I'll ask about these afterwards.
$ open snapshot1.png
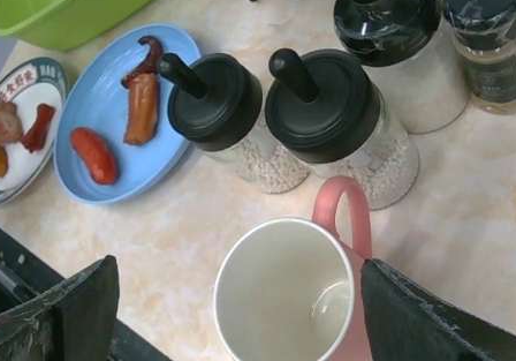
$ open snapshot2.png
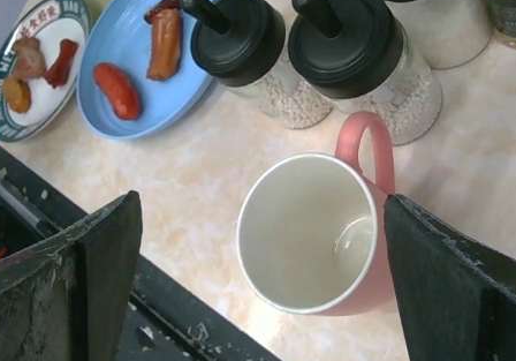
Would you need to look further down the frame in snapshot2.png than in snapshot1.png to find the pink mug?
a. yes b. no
b. no
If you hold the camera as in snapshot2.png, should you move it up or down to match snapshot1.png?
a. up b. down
a. up
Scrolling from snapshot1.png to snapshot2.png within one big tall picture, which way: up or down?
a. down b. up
a. down
